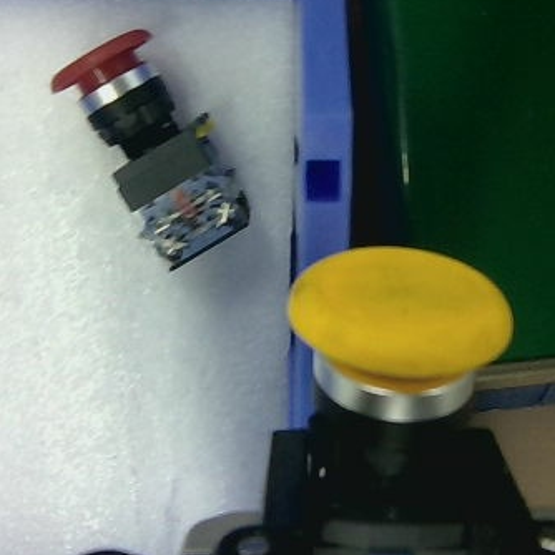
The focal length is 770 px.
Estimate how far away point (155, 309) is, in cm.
29.1
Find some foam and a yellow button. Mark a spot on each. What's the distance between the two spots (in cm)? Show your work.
Foam: pixel (70, 399), depth ≈ 29.4 cm
Yellow button: pixel (399, 316), depth ≈ 12.5 cm
Difference in the image plane ≈ 12.2 cm
Depth difference = 29.4 − 12.5 = 16.9 cm
Total distance = √(difference in the image plane² + depth difference²) = √(12.2² + 16.9²) = 20.8 cm
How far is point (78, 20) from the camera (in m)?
0.282
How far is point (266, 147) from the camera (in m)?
0.285
